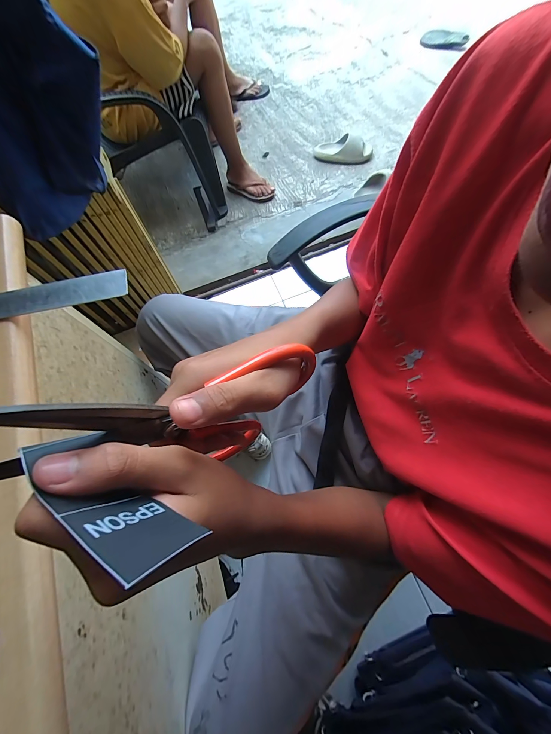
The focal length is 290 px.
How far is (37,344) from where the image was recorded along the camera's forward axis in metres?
0.316

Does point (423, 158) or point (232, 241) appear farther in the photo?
point (232, 241)

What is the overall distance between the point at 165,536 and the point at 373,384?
277 millimetres

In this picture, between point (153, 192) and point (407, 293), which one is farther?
point (153, 192)

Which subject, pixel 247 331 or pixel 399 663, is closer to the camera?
pixel 247 331

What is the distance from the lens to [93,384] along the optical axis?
0.399m

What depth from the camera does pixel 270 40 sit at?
1.888 metres

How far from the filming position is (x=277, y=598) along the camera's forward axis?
36.9cm

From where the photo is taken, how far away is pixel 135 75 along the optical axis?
943mm

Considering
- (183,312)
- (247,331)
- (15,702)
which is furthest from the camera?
(183,312)

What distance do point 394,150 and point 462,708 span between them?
189.2cm

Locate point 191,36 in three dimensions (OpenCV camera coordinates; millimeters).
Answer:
(-265, -1049, 932)

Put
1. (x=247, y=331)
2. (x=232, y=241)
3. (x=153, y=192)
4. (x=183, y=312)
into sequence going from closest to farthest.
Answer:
(x=247, y=331) → (x=183, y=312) → (x=232, y=241) → (x=153, y=192)

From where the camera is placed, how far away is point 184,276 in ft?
3.852

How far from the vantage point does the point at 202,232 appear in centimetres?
126.9

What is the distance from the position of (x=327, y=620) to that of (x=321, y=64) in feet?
8.216

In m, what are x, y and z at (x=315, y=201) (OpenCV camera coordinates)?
(0.177, -0.737, 1.307)

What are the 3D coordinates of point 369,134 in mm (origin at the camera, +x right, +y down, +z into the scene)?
(455, -1128, 1427)

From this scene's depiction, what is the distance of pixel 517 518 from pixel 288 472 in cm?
29.4

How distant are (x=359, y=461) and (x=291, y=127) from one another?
1.770 m

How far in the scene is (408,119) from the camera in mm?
1471

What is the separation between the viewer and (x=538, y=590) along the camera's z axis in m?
0.179

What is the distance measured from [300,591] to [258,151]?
1.725m
